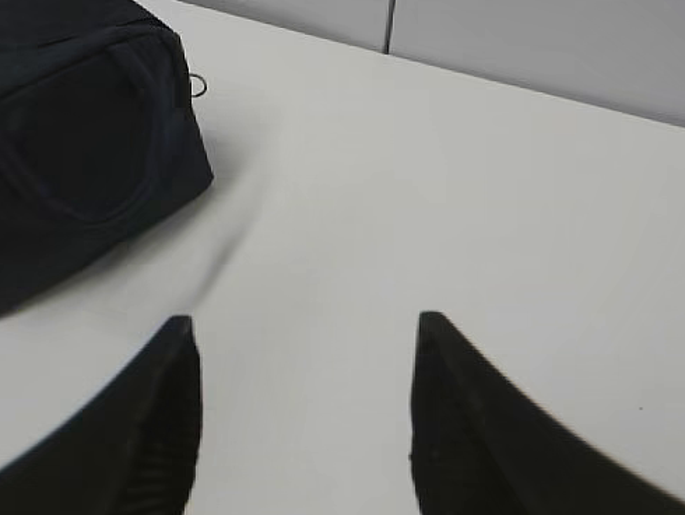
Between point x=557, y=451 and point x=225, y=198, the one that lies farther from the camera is point x=225, y=198.
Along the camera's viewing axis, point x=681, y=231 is 64.2 cm out.
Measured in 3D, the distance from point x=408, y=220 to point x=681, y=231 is 24.6 cm.
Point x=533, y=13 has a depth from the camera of 71.0 cm.
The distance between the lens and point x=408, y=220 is 63.2 cm.
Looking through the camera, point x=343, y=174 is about 66.3 cm away.
